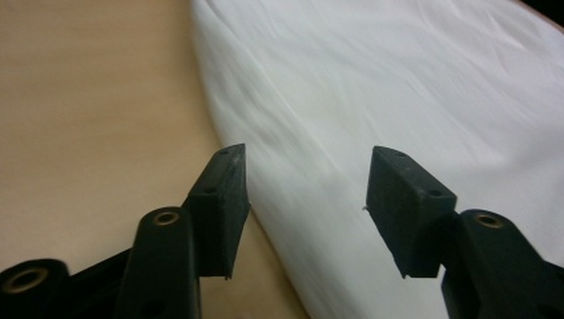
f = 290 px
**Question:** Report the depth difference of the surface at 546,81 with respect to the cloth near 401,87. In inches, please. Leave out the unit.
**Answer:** 2.1

